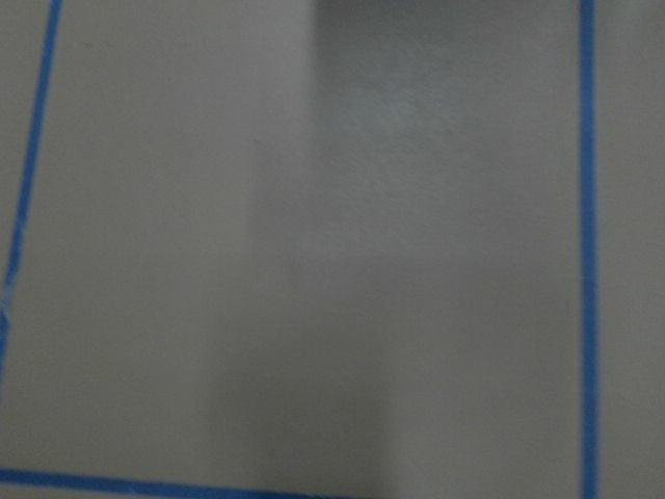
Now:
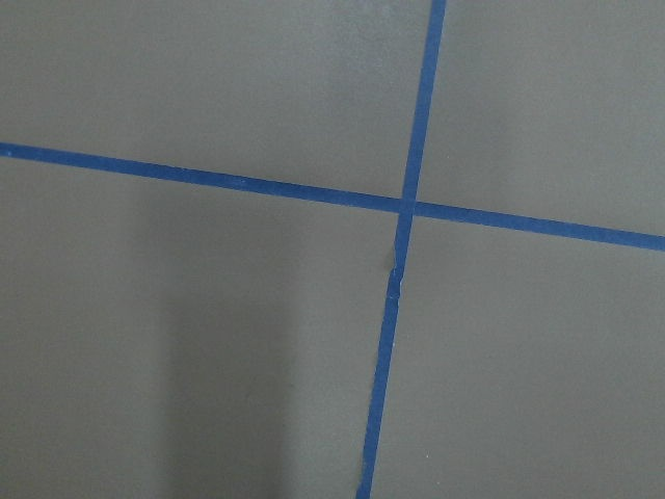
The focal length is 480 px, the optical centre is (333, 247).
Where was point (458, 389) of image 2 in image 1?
out of view
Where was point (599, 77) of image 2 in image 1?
out of view
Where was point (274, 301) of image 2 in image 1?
out of view
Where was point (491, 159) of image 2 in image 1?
out of view
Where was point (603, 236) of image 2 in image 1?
out of view
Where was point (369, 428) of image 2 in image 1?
out of view
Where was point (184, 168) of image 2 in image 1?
out of view
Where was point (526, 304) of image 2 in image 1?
out of view
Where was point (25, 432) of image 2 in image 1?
out of view
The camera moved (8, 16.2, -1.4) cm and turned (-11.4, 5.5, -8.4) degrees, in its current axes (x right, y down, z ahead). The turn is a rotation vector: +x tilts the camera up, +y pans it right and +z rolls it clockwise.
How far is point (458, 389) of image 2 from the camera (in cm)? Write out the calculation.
Same point in image 1: out of view, so can't triangulate
Depth ≈ 34.3 cm
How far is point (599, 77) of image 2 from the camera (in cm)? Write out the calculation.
Same point in image 1: out of view, so can't triangulate
Depth ≈ 33.2 cm
